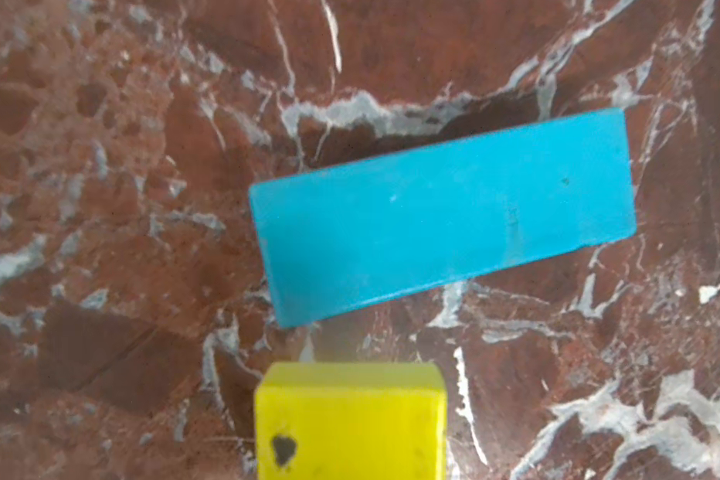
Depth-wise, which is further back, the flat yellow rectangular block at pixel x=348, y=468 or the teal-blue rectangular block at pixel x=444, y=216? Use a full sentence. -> From the camera's viewpoint, the farther of the flat yellow rectangular block at pixel x=348, y=468 and the teal-blue rectangular block at pixel x=444, y=216 is the teal-blue rectangular block.
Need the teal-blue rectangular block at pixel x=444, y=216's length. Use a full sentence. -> Tip to tip, the teal-blue rectangular block at pixel x=444, y=216 measures about 9.0 cm.
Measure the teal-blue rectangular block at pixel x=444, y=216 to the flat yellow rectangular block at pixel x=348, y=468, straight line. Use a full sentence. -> Going straight from the teal-blue rectangular block at pixel x=444, y=216 to the flat yellow rectangular block at pixel x=348, y=468 covers 6.0 cm.
